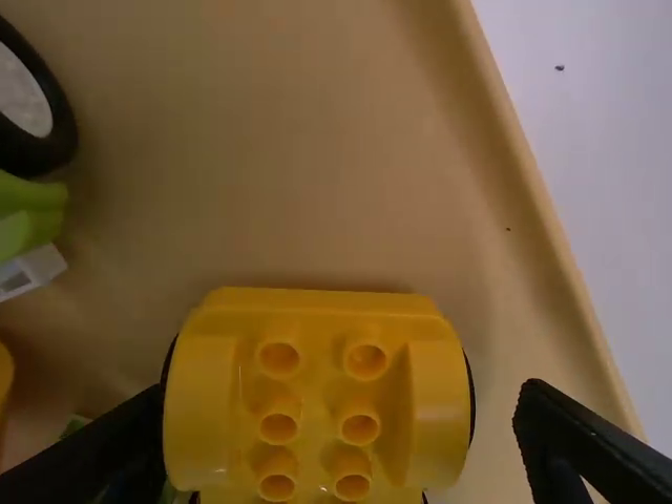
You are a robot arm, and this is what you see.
Prompt: Estimate the sideways and vertical offset of the yellow block from the gripper's line of sight. In cm, please.
Response: left 0.5, up 1.2

Prompt: Is the separation between the wheel and the tool tip below 20 centimeters?
Response: yes

